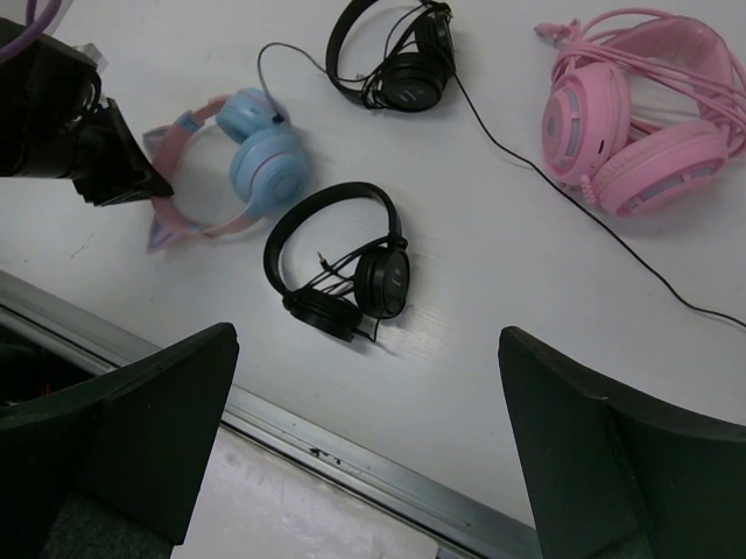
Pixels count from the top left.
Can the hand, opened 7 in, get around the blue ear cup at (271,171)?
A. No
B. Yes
B
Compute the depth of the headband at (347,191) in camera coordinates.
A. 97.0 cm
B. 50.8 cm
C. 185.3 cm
B
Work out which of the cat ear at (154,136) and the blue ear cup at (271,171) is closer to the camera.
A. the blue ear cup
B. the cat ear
A
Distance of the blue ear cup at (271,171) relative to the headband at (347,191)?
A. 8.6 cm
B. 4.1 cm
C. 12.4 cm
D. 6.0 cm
A
